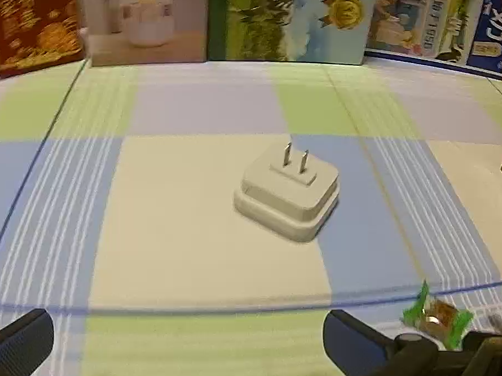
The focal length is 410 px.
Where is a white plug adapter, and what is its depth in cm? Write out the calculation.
Pixel: (288, 193)
Edge pixels: (246, 168), (331, 213)
Apparent span = sqrt((331 - 246)^2 + (213 - 168)^2) = 96 px
True span ≈ 6.5 cm
Depth = focal length * true span / apparent span = 410 * 6.5 / 96 = 27.8 cm
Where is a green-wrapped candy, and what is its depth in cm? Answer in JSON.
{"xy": [437, 317], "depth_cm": 21.1}
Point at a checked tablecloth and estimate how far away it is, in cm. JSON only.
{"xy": [177, 243], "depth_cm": 26.7}
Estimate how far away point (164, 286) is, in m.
0.243
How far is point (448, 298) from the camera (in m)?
0.232
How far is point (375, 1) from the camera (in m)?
0.408
